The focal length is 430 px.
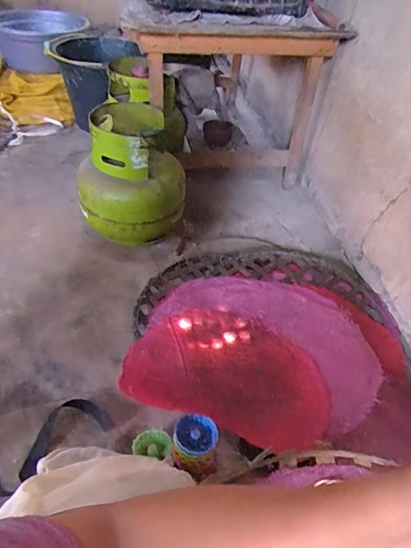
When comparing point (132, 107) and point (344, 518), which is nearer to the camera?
point (344, 518)

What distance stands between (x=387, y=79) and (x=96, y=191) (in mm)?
681

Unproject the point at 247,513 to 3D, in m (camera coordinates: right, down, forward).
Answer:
(0.029, 0.165, 0.295)

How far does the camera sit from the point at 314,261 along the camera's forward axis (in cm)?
104.4

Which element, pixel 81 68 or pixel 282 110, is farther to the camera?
pixel 282 110

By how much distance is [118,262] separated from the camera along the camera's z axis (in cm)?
97.6

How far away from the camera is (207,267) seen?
39.60 inches

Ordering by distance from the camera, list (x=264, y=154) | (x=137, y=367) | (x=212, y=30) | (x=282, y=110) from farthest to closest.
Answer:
(x=282, y=110) → (x=264, y=154) → (x=212, y=30) → (x=137, y=367)

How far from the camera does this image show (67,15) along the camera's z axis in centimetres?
169.5

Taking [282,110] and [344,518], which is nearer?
[344,518]

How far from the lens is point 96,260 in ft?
3.195

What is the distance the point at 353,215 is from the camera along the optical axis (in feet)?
3.506

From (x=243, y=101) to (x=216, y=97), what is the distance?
1.692 feet

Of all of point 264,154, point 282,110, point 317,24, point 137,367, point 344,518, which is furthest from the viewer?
point 282,110

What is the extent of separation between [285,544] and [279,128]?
147.6 cm

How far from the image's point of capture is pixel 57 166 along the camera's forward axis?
1.250 meters

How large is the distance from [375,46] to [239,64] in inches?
35.79

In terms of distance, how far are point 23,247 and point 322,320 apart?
711mm

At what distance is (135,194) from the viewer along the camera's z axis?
0.947m

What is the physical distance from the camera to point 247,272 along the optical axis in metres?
1.006

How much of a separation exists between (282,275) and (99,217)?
44.4 cm

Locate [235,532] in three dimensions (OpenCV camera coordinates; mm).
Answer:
(20, 175, 289)

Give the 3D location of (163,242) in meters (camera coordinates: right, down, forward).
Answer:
(-0.103, -0.077, 1.055)
